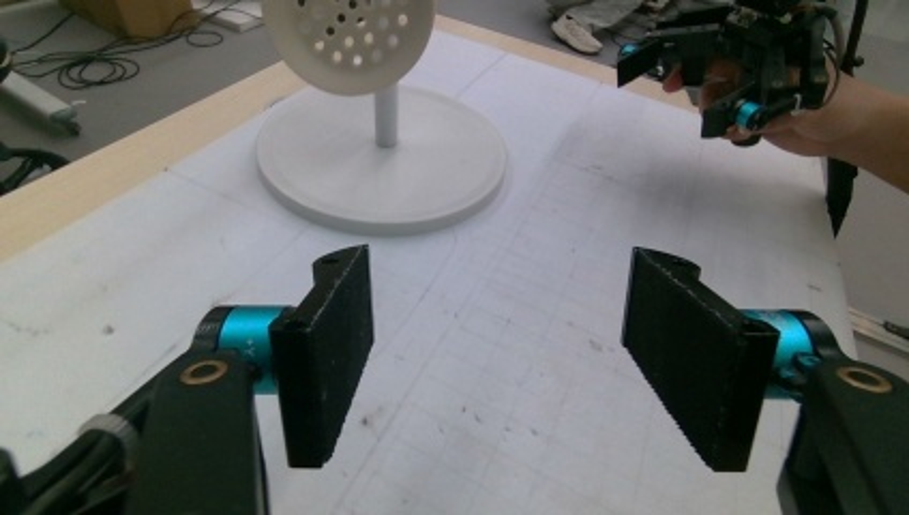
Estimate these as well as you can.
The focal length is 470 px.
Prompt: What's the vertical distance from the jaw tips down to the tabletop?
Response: I'd estimate 15.0 centimetres.

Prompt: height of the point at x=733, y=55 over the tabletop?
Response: It's 11.7 centimetres up.

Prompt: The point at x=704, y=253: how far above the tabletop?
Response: It's 0.0 centimetres up.

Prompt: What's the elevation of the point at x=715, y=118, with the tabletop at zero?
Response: Its height is 10.2 centimetres.

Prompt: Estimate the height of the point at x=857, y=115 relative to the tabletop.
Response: It's 9.7 centimetres up.

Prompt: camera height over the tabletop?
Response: It's 23.6 centimetres up.

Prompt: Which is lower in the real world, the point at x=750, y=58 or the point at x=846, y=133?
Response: The point at x=846, y=133 is lower.

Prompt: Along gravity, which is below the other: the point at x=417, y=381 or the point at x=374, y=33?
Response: The point at x=417, y=381 is lower.

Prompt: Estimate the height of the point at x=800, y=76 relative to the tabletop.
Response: Its height is 12.4 centimetres.

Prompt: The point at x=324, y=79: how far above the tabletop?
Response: Its height is 9.7 centimetres.

